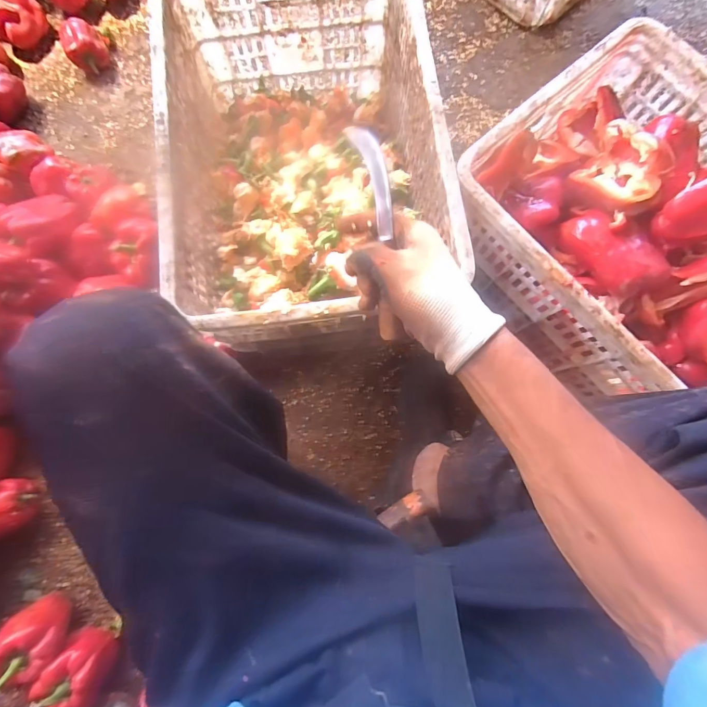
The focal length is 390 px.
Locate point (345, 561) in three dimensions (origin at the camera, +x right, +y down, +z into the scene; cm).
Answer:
(-0.7, 19.0, 36.1)

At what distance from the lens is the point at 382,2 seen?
0.593 m

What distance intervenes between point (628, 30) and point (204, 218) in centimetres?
62.4

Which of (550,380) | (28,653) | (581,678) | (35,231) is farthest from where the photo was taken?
(35,231)

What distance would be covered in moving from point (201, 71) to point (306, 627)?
2.714 feet

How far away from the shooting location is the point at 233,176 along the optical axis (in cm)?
61.3

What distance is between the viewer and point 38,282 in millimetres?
699

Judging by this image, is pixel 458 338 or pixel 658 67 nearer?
pixel 458 338

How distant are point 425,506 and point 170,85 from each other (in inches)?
25.35

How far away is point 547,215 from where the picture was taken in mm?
521

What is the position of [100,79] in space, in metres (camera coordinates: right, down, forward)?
(-0.558, -0.604, 0.839)

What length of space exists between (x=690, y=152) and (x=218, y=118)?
0.754m

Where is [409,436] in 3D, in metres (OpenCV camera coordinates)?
(0.094, 0.137, 0.652)

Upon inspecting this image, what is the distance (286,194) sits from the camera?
0.547 m

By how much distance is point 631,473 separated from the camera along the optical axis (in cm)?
26.6

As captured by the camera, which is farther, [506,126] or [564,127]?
[564,127]

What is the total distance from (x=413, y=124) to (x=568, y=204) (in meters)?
0.246

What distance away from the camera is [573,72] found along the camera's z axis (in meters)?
0.488

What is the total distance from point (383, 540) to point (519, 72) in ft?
3.144

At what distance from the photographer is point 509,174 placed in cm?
49.3

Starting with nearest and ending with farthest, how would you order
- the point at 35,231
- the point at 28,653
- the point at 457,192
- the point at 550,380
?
the point at 550,380, the point at 457,192, the point at 28,653, the point at 35,231

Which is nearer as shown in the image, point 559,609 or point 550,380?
point 550,380

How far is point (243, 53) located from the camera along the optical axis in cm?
65.3
